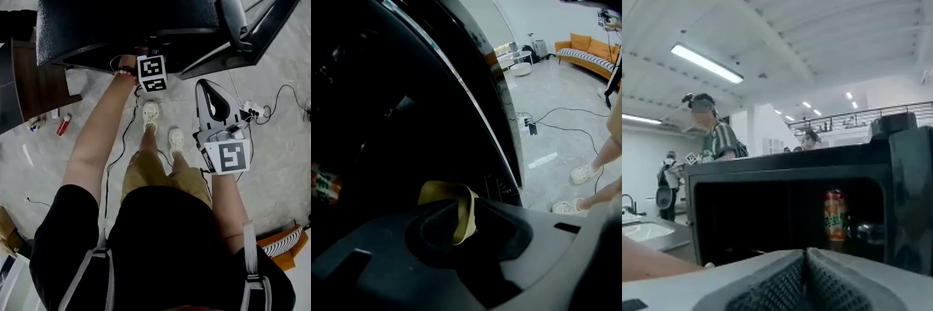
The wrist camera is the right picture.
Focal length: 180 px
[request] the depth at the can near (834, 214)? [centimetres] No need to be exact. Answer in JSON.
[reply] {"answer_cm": 35}
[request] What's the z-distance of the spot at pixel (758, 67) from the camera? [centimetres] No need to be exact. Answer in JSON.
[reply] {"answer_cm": 309}
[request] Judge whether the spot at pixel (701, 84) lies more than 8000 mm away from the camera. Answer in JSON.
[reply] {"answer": false}
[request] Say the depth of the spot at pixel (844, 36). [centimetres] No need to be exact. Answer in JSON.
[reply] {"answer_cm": 223}
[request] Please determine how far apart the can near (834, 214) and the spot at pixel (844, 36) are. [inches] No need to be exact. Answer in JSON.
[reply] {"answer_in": 110}
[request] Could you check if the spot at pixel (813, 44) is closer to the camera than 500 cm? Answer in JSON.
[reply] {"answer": true}
